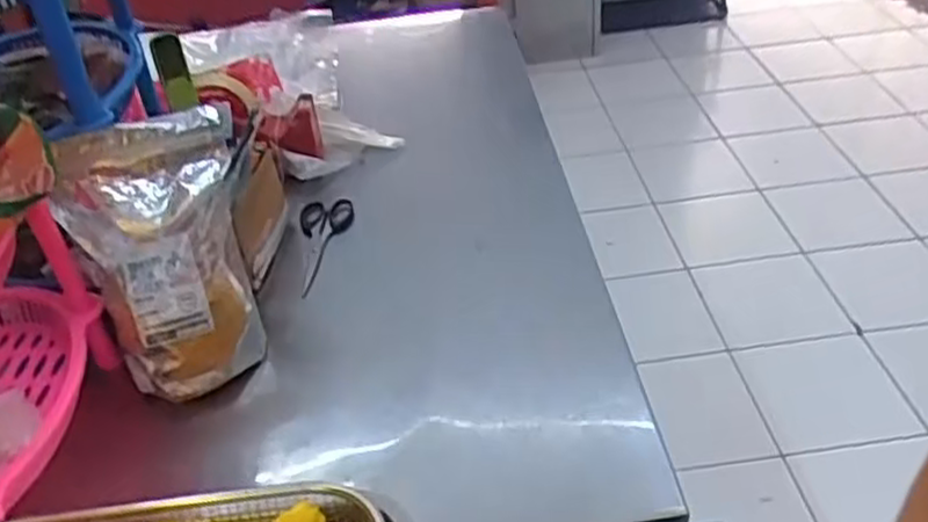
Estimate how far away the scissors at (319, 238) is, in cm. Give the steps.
Edge pixels: (303, 206), (306, 297)
True span parallel to the image plane ≈ 9.8 cm
Apparent span = √((306 - 303)² + (297 - 206)²) = 91 px
Focal length ≈ 850 px
Depth = focal length · true span / apparent span = 850 · 9.8 / 91 = 91.5 cm
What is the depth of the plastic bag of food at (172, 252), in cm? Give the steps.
Edge pixels: (130, 122), (193, 399)
True span parallel to the image plane ≈ 24.1 cm
Apparent span = √((193 - 130)² + (399 - 122)²) = 284 px
Depth = focal length · true span / apparent span = 850 · 24.1 / 284 = 72.1 cm
